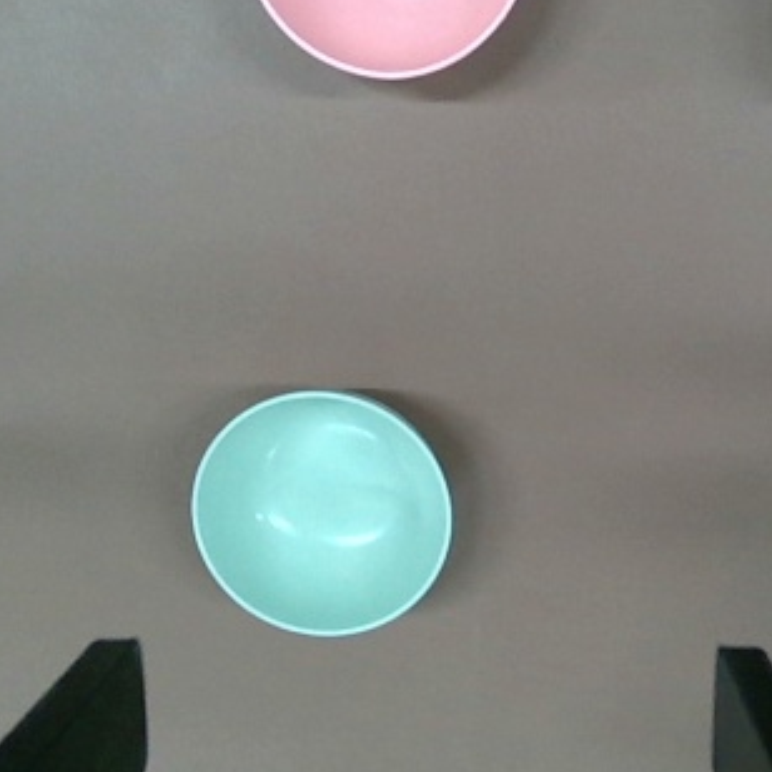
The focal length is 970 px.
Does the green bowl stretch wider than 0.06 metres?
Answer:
Yes.
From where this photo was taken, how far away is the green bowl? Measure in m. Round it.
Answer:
0.55 metres.
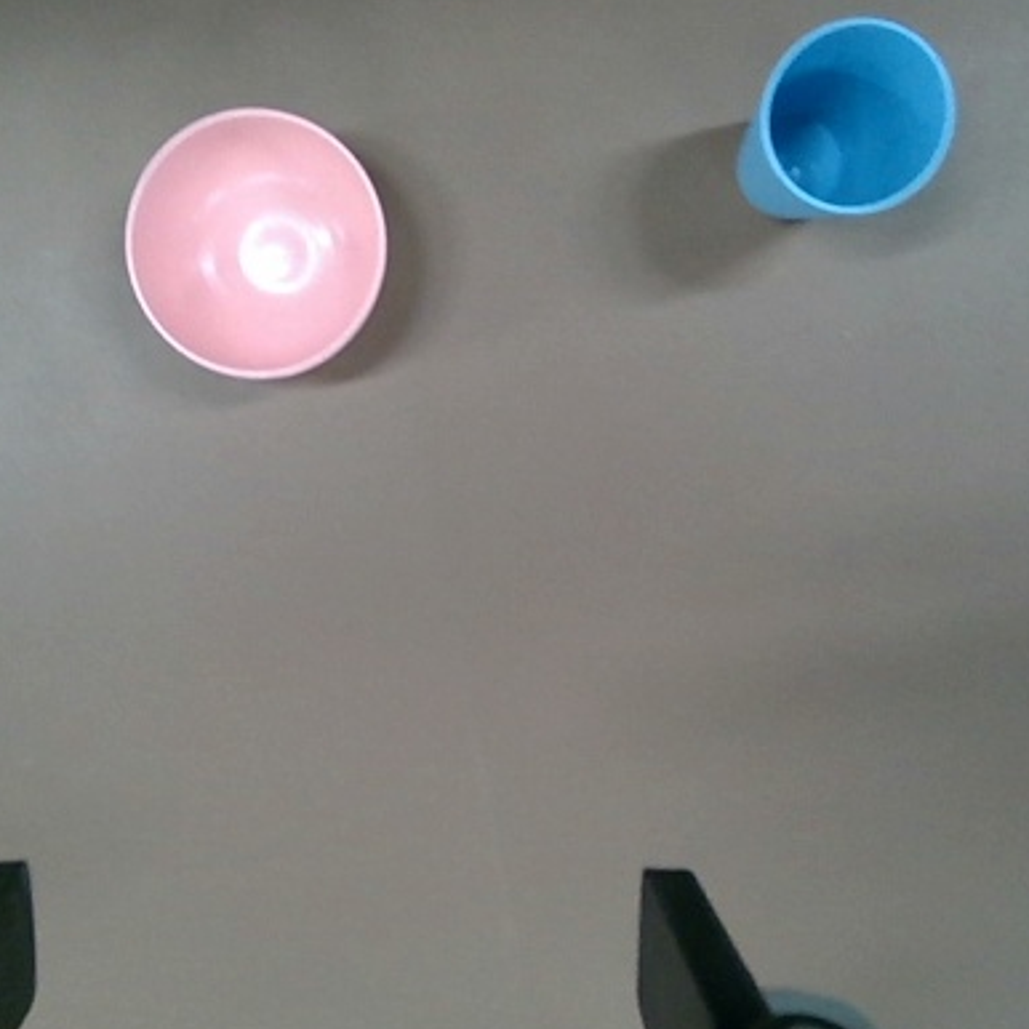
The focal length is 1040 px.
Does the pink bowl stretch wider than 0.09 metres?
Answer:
Yes.
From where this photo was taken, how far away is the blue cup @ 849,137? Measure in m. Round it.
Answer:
0.54 metres.
